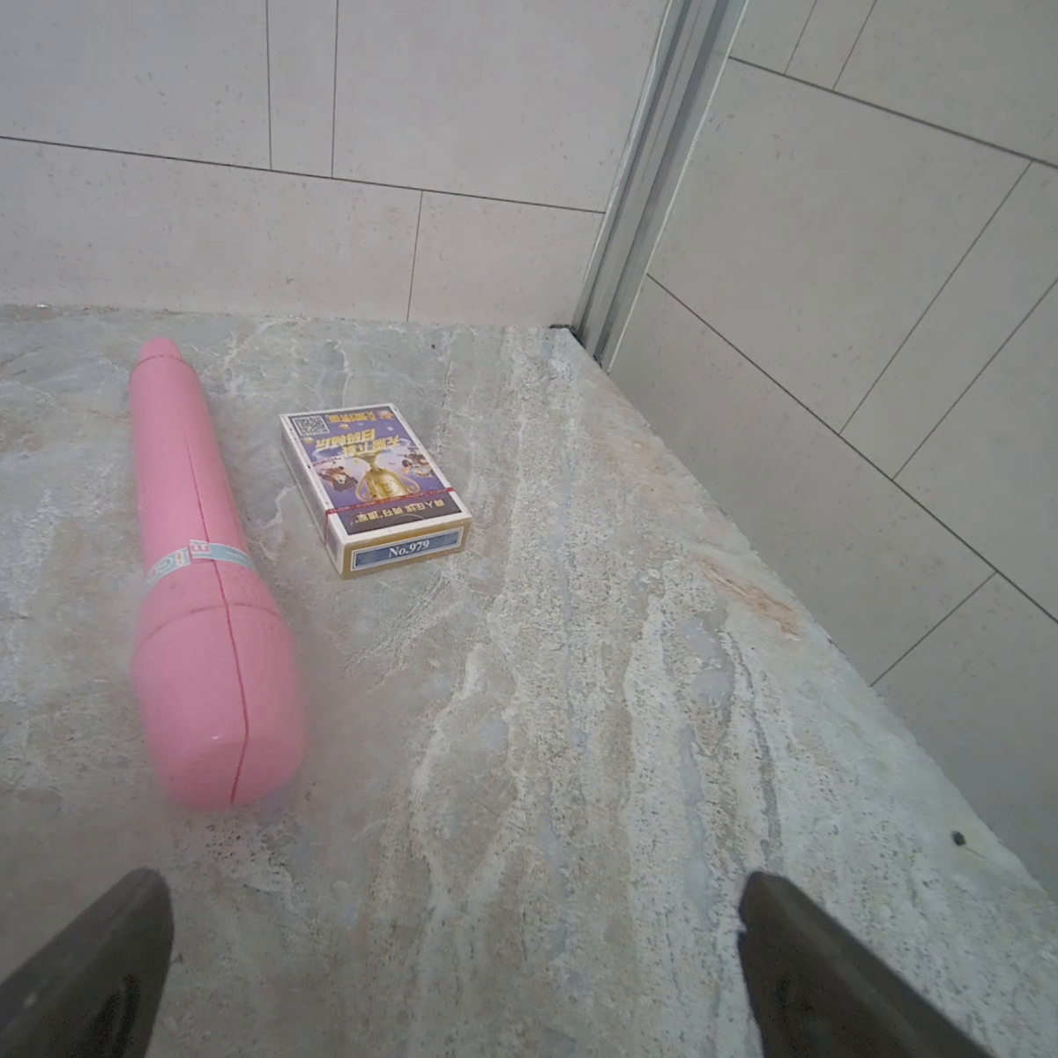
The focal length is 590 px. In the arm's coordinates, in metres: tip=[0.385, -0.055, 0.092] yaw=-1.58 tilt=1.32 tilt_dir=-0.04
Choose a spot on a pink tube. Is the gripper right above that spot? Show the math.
Pink tube: pixel (204, 587)
Spot straight below the gripper: (410, 1030)
Offset right in the picture ~ -0.071 m
Offset up in the picture ~ 0.085 m
Picture right, in the arm's axes = (cos(yaw), sin(yaw)) = (cos(-1.58), sin(-1.58)) = (-0.009, -1.000)
Picture up, in the arm's axes = (-sin(yaw), cos(yaw)) = (1.000, -0.009)
Move = offset right * picture right + offset up * picture up = -0.071 * (-0.009, -1.000) + 0.085 * (1.000, -0.009) = (0.086, 0.070) m
Target = tip + move = (0.385, -0.055) + (0.086, 0.070) = (0.471, 0.015) m
Length of the move = sqrt(0.086**2 + 0.070**2) = 0.111 m
Lined up (within 0.02 m)? 0.111 >= 0.02, so no
